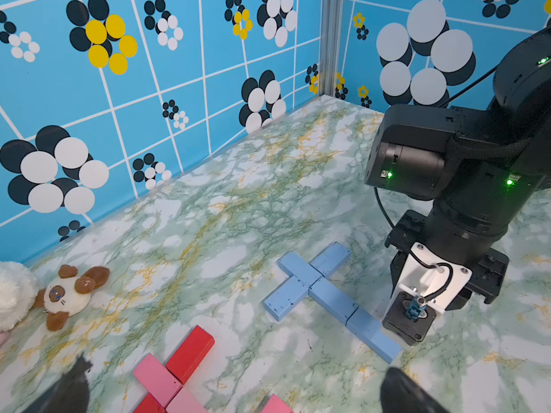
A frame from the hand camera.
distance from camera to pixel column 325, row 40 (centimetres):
88.0
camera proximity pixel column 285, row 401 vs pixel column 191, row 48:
pixel column 285, row 401
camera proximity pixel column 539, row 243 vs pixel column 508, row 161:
pixel column 508, row 161
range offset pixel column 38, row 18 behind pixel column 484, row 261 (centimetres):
5.7
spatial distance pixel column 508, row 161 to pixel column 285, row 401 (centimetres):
30.1
